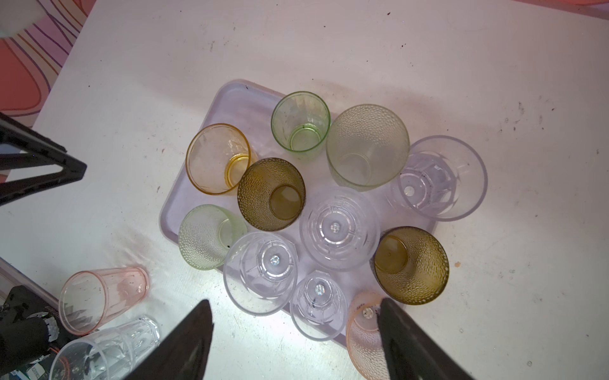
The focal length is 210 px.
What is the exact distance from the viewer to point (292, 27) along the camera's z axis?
378mm

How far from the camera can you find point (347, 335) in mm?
225

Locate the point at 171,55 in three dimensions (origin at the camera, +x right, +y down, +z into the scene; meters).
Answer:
(-0.235, -0.239, 0.407)

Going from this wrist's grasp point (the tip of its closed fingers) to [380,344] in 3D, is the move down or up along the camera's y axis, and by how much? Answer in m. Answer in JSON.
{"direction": "down", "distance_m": 0.098}

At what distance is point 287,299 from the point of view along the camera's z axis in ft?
0.744

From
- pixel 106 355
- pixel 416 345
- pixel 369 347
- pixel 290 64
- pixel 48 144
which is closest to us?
pixel 416 345

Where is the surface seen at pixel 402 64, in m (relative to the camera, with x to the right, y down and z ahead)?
(0.173, -0.188, 0.340)

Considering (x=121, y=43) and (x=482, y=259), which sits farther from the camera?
(x=121, y=43)

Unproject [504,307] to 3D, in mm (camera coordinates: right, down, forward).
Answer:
(269, 140, 272)

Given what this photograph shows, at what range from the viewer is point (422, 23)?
345 millimetres

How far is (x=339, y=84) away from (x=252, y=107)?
15.1 cm

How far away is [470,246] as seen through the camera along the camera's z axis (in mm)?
288

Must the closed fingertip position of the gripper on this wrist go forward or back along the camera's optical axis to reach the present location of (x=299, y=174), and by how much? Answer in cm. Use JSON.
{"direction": "forward", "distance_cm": 13.9}

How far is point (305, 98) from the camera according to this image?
0.912ft

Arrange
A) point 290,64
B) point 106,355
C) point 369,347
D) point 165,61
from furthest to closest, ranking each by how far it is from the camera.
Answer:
1. point 165,61
2. point 290,64
3. point 106,355
4. point 369,347

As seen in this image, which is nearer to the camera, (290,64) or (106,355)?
(106,355)

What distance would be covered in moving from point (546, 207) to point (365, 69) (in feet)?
1.013

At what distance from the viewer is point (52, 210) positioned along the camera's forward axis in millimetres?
399

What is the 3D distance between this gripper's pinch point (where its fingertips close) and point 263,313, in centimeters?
15.1

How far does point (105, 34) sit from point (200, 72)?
0.811ft

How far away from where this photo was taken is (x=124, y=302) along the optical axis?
0.310 meters

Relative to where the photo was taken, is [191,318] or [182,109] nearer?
[191,318]

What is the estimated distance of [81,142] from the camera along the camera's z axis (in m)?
0.411

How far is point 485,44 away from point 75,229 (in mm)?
745

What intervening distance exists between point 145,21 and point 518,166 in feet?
2.259

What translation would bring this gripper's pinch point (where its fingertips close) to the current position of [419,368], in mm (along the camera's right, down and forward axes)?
(40, 4, -26)

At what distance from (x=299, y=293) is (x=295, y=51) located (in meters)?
0.367
